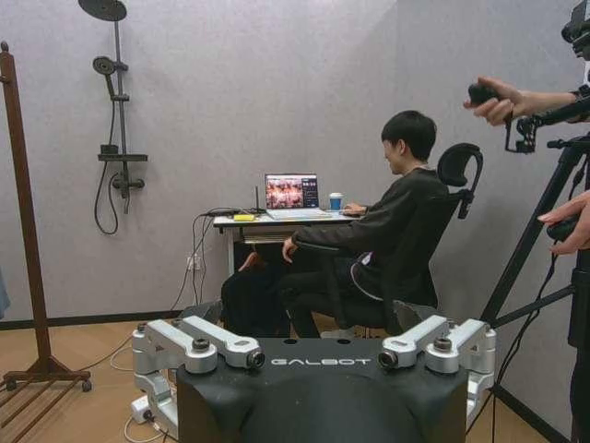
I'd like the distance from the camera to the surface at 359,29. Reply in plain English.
The depth is 2.44 metres.
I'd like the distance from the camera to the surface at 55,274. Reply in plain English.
The depth is 2.33 metres.
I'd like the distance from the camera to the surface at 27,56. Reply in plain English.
The depth is 2.14 metres.
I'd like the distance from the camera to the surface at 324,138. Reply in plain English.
The depth is 2.51 metres.
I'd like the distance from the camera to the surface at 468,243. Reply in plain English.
The depth is 1.81 metres.
